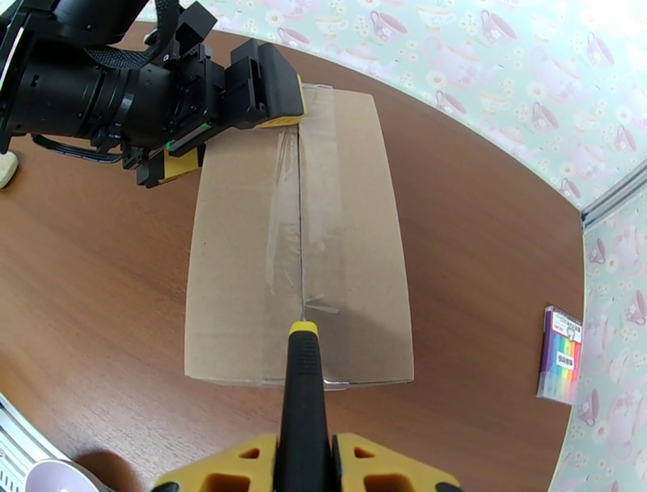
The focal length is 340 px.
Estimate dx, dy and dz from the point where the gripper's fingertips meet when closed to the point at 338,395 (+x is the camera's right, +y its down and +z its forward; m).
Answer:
(0.025, 0.077, 0.244)

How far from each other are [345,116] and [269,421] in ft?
0.92

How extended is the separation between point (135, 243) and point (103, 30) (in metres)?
0.29

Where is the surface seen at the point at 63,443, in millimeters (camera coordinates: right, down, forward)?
(-277, 190, 258)

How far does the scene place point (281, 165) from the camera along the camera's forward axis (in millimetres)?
201

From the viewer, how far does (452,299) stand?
1.291ft

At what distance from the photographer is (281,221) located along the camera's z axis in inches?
7.36

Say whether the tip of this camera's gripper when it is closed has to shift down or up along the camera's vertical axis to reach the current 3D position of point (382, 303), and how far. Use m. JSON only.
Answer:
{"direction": "up", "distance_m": 0.032}

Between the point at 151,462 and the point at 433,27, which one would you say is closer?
the point at 151,462

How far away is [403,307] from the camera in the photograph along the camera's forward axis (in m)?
0.18

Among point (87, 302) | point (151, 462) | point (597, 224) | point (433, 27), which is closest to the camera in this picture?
point (151, 462)

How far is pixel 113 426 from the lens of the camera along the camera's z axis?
28.0 centimetres

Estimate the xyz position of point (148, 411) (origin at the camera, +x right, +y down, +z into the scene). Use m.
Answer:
(-0.166, 0.141, 0.294)

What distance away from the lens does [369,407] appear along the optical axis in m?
0.33

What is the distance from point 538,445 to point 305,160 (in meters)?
0.47

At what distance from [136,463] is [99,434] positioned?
50mm

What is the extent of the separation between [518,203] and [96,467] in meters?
0.70

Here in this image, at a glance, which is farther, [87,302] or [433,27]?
[433,27]

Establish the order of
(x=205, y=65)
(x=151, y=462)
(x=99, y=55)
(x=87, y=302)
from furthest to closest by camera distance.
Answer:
(x=87, y=302) → (x=151, y=462) → (x=205, y=65) → (x=99, y=55)

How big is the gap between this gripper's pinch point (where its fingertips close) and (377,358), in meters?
0.08

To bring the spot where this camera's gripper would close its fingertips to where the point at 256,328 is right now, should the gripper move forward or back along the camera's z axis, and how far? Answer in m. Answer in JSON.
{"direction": "forward", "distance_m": 0.074}

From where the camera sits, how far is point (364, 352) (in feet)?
0.55

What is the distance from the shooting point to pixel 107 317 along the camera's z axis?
317 mm

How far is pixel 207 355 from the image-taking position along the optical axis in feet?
0.51

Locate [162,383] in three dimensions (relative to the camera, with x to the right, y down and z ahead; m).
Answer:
(-0.150, 0.113, 0.307)

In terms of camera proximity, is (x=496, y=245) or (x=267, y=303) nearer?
(x=267, y=303)

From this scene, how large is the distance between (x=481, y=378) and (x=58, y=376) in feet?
1.64
